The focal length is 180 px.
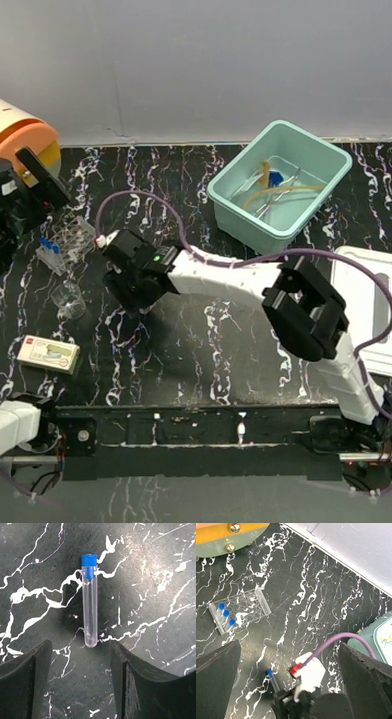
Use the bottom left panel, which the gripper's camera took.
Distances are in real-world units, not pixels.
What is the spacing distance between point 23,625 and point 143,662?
131mm

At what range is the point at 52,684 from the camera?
20.3cm

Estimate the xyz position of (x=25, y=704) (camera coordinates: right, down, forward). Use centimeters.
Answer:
(-3.4, 3.9, 8.0)

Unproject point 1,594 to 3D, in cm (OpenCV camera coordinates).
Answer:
(-9.3, -2.5, 16.7)

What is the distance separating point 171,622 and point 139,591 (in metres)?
0.04

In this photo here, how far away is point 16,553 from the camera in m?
0.15

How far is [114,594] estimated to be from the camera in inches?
6.39

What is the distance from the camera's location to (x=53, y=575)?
0.16 metres

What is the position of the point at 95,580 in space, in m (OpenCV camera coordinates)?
(-0.003, -0.036, 0.158)

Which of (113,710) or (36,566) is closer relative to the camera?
(36,566)

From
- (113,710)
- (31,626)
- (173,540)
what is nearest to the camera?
(173,540)

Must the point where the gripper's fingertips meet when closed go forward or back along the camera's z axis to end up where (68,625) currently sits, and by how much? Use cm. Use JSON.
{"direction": "forward", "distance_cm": 2.6}

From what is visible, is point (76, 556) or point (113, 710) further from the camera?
point (113, 710)

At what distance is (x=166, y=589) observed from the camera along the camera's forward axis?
0.16 meters

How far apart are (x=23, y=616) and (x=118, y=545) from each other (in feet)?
0.37

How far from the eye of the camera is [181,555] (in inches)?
5.84

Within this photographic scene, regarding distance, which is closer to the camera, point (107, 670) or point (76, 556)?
point (76, 556)

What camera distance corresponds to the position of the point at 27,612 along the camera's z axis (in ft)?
0.56

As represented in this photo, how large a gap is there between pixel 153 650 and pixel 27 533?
0.16m

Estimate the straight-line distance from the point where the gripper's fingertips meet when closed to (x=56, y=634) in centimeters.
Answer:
4.2

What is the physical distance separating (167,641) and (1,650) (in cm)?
17.6

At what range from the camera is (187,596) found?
0.525 feet

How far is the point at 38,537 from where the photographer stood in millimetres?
148

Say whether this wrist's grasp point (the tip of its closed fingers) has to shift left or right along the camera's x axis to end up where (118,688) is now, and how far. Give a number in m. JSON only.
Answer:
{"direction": "right", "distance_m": 0.027}

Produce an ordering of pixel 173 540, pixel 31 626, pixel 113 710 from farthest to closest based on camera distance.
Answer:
pixel 113 710 > pixel 31 626 > pixel 173 540

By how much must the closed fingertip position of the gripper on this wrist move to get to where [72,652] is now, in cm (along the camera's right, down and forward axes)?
(-1.2, 1.4, 3.7)
